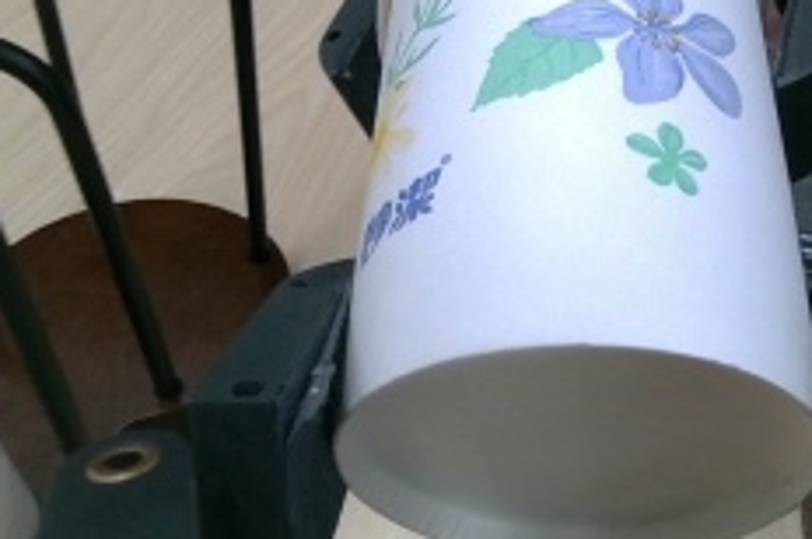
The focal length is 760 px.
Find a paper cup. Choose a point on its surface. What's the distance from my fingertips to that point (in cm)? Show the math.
Where the fingertips would meet: pixel (562, 317), depth ≈ 11.4 cm
Paper cup: pixel (582, 418), depth ≈ 6.9 cm
Forward = object depth - fingertip depth = 6.9 - 11.4 = -4.5 cm
Right of the fingertips ≈ -0.2 cm
Down from the fingertips ≈ 0.6 cm
Straight-line distance = √(forward² + right² + down²) = √((-4.5)² + (-0.2)² + 0.6²) = 4.5 cm
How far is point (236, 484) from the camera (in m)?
0.066
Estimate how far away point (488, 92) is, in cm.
7.5
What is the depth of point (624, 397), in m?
0.065
